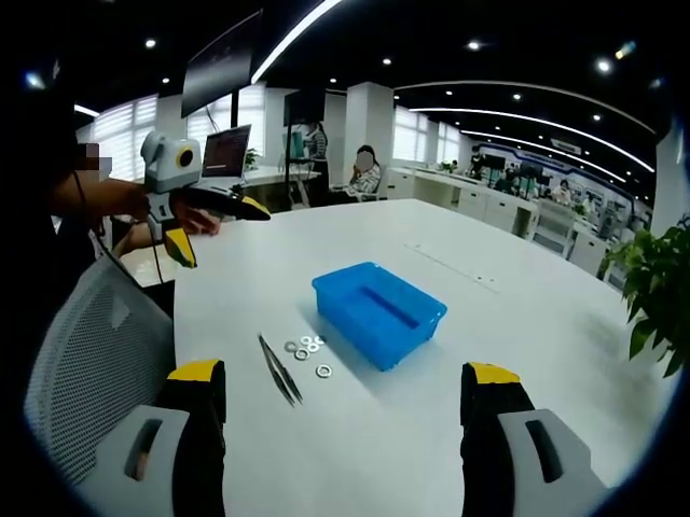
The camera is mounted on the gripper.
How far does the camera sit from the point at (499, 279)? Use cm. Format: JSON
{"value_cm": 46.7}
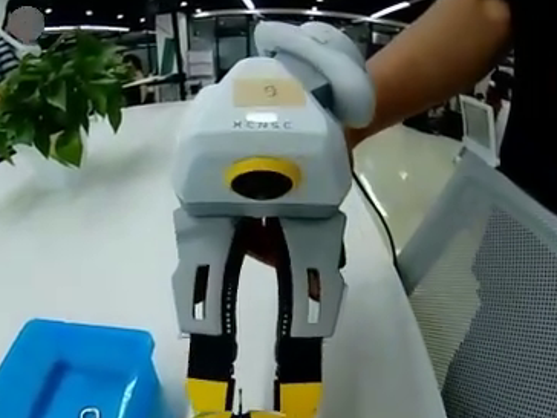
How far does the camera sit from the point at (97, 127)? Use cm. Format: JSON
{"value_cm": 120.5}
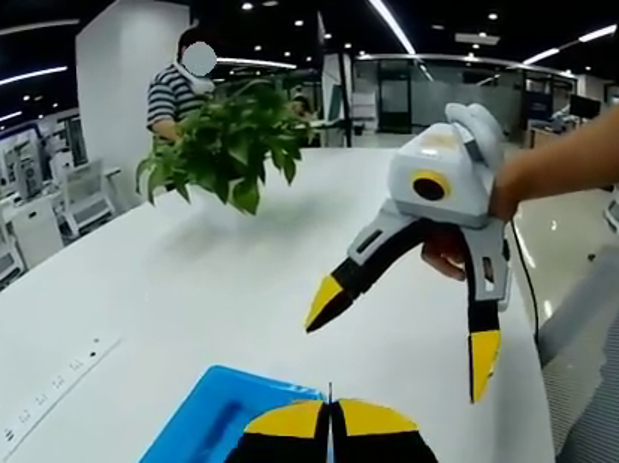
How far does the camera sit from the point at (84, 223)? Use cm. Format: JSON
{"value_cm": 210.1}
